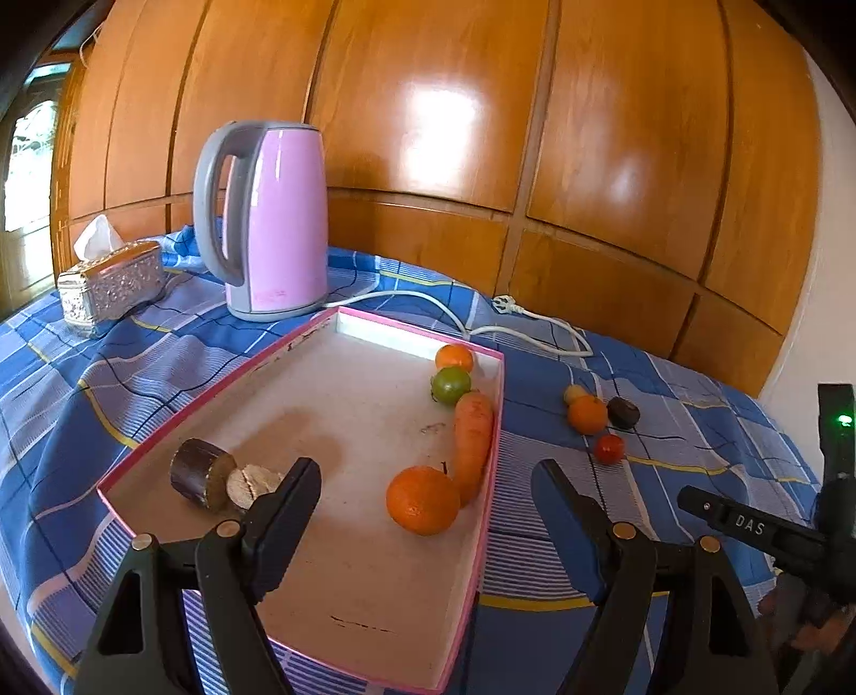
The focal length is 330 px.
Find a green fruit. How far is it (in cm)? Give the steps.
Position in the image: (450, 382)
Endpoints: (434, 398), (465, 370)
Span in the image = √((465 − 434)² + (398 − 370)²) = 42 px
Real span ≈ 3.4 cm
Depth = focal length × real span ÷ span in the image = 330 × 3.4 ÷ 42 = 26.7 cm
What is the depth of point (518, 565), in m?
0.158
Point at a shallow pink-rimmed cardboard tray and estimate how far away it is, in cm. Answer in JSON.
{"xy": [373, 599], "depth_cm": 12.9}
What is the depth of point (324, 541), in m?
0.152
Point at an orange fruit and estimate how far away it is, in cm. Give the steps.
Position in the image: (423, 500)
Endpoints: (388, 485), (457, 514)
Span in the image = √((457 − 388)² + (514 − 485)²) = 75 px
Real span ≈ 3.7 cm
Depth = focal length × real span ÷ span in the image = 330 × 3.7 ÷ 75 = 16.3 cm
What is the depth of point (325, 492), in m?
0.179
